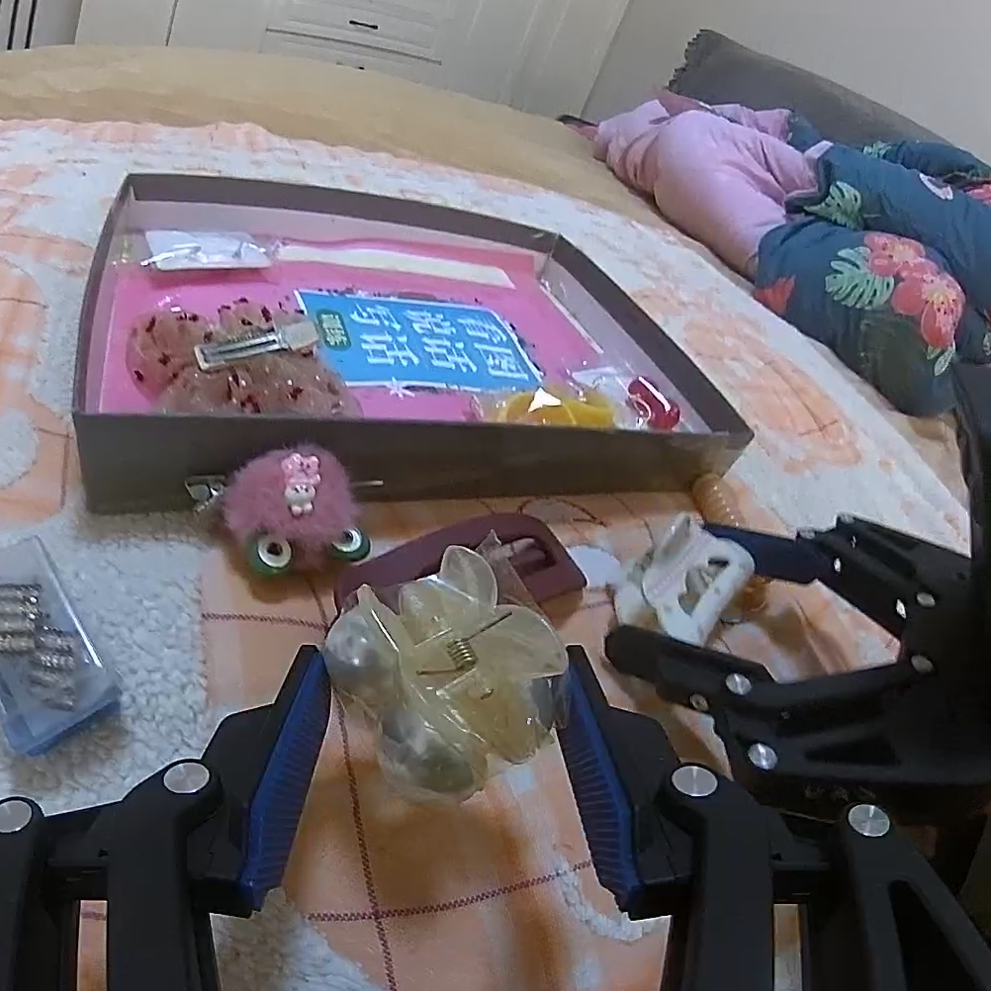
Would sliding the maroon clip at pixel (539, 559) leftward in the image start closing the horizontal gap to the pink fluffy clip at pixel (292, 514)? yes
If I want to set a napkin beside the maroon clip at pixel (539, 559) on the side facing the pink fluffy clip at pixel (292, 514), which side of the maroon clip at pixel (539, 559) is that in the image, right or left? left
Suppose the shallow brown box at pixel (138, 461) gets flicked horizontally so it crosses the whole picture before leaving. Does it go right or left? right
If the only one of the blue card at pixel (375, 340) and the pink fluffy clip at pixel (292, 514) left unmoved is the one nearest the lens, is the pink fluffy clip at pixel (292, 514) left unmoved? yes
